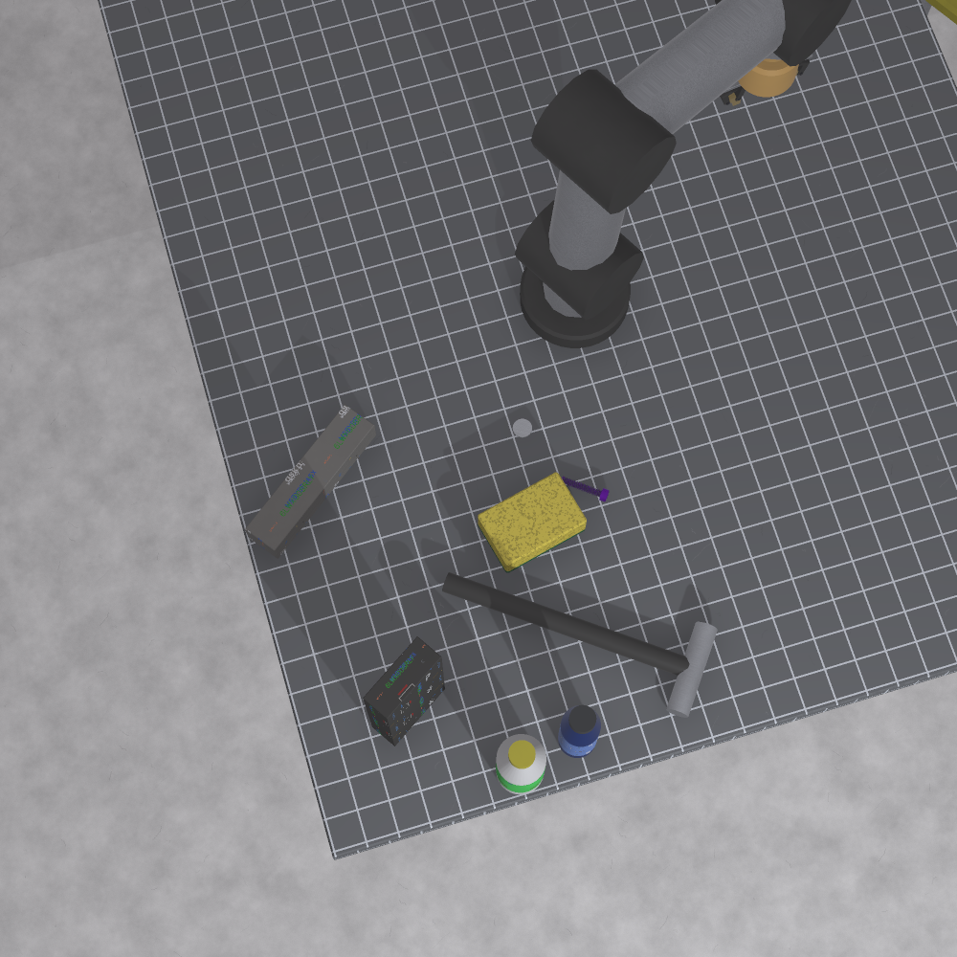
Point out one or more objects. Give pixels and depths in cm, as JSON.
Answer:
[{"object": "bottle", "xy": [521, 764], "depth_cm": 210.2}]

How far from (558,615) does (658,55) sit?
65.3cm

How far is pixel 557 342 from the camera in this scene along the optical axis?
7.750 feet

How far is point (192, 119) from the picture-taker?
247.0 cm

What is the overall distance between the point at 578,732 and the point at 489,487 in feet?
1.173

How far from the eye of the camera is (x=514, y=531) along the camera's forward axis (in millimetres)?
2265

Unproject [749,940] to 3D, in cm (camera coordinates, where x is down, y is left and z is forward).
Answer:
(70.0, -41.1, 290.9)

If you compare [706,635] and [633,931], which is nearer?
[706,635]

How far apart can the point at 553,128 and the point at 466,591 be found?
1.878ft

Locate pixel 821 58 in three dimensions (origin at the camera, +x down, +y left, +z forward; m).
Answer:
(-0.545, -0.446, 2.494)

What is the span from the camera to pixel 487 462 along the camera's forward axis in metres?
2.332

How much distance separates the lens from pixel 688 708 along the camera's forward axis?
7.286ft

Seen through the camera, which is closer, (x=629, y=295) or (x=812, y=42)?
(x=812, y=42)

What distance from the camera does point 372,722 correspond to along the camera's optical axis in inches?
86.07

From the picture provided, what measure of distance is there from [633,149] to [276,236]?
619mm

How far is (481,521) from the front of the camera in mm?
2269

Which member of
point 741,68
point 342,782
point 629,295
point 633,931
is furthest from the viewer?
point 633,931

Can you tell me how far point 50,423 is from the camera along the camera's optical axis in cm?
315.7
